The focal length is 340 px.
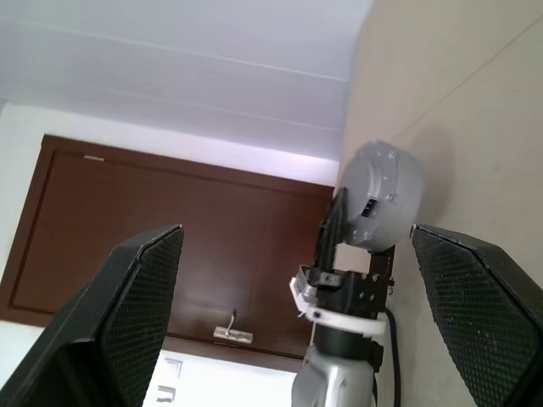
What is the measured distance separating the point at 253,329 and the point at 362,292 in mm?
960

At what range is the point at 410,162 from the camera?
25.7 centimetres

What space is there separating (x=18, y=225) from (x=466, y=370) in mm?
1394

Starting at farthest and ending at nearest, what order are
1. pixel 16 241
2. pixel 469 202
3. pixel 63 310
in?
pixel 16 241 > pixel 469 202 > pixel 63 310

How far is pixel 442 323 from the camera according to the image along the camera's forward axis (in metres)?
0.087

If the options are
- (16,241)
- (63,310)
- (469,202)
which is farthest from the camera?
(16,241)

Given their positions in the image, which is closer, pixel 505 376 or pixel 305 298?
pixel 505 376

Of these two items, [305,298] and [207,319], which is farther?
[207,319]

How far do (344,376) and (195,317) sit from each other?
974 millimetres

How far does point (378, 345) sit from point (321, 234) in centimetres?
10.0

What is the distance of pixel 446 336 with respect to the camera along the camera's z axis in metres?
0.085

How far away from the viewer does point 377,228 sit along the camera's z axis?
10.06 inches

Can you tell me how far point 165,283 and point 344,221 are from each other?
216mm

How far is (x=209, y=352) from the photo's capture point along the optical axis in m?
1.122

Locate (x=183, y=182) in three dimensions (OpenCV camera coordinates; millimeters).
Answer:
(-302, -77, 1202)

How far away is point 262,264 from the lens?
1174 mm

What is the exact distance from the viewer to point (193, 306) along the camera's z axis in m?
1.141

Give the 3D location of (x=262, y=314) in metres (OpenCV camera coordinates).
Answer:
(-0.019, 0.378, 1.149)

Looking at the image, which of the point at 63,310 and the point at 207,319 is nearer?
the point at 63,310

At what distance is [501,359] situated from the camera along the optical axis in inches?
2.53

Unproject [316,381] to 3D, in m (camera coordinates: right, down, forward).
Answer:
(0.037, 0.135, 0.254)

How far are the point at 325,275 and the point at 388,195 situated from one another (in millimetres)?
79

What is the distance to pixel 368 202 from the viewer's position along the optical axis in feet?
0.830
